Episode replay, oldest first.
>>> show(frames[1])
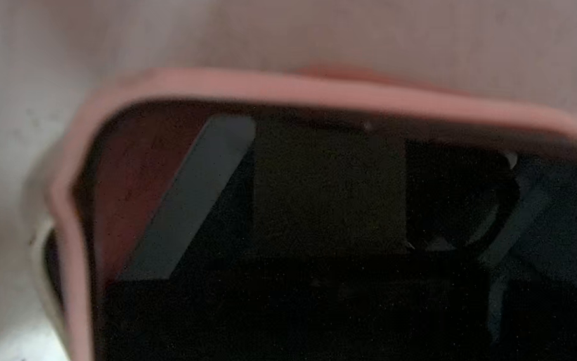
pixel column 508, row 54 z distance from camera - 80 millimetres
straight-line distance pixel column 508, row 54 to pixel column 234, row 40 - 51 millimetres
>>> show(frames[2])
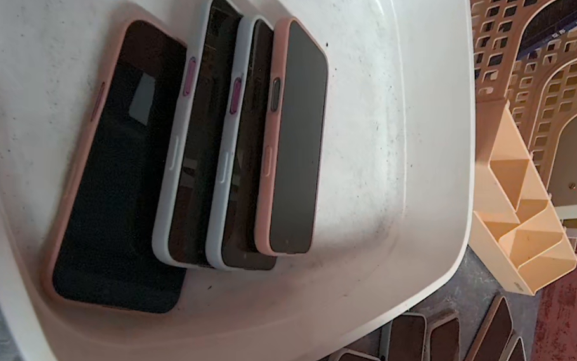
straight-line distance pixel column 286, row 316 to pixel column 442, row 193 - 192 millimetres
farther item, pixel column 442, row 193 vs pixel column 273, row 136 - pixel column 442, row 193
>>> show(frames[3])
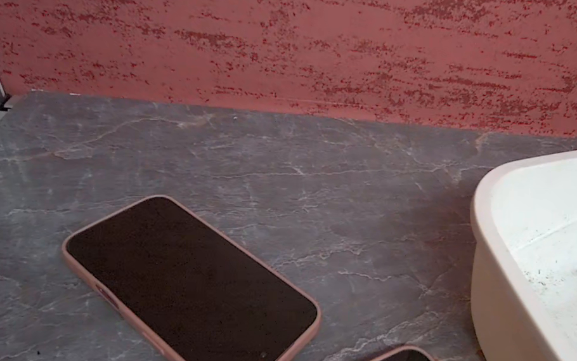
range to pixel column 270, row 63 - 437 millimetres
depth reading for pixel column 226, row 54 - 436 millimetres
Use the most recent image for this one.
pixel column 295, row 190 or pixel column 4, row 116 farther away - pixel column 4, row 116
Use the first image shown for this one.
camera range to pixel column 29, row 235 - 90 millimetres
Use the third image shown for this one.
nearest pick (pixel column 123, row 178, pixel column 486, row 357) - pixel column 486, row 357
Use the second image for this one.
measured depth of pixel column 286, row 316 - 289 millimetres
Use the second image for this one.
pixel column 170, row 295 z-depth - 261 millimetres
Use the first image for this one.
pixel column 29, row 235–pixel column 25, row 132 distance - 20 millimetres
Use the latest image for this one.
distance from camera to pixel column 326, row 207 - 321 millimetres
